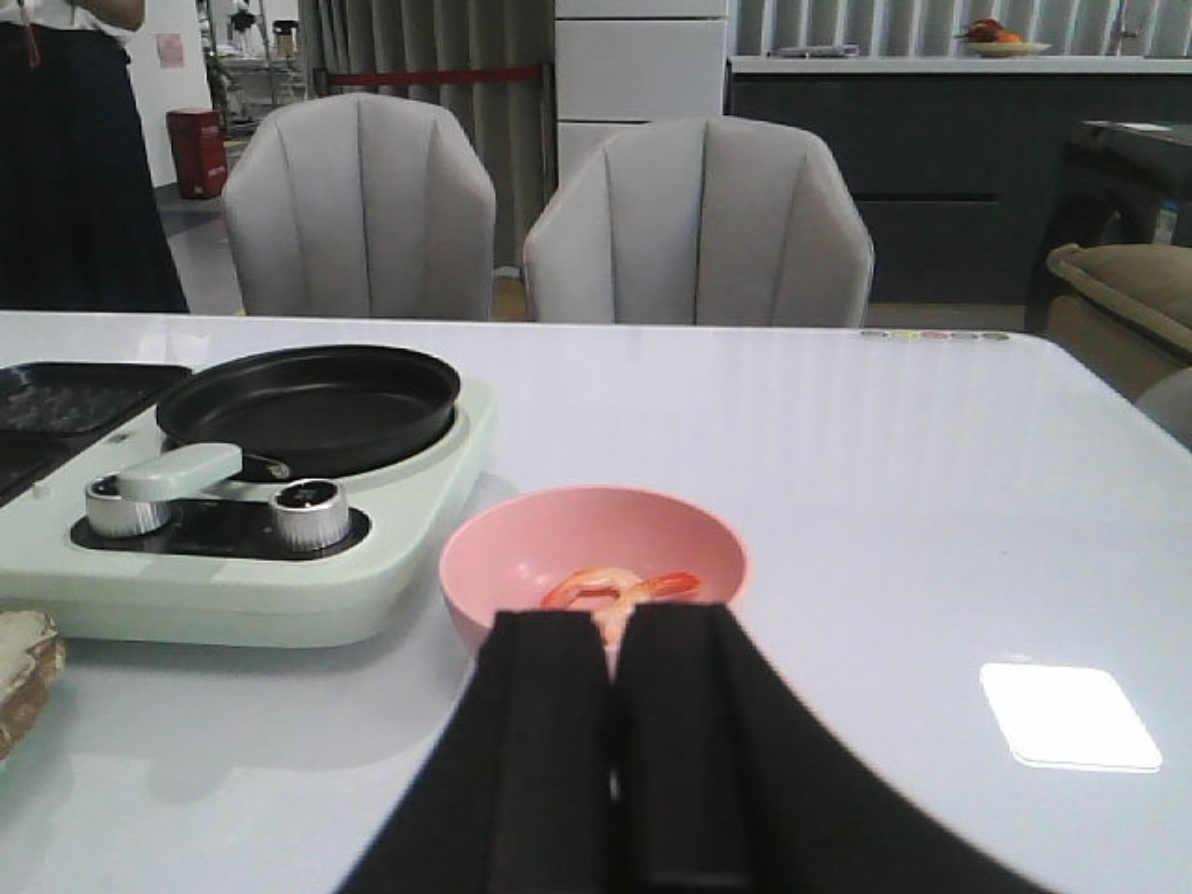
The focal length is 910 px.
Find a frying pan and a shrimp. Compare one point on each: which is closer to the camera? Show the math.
Frying pan: at (308, 399), depth ≈ 57.2 cm
Shrimp: at (621, 583), depth ≈ 44.0 cm
Depths: 44.0 < 57.2
Closer: shrimp
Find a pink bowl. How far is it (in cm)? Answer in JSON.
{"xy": [541, 528], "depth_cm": 44.3}
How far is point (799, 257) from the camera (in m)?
1.266
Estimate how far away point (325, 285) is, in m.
1.784
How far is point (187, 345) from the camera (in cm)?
85.5
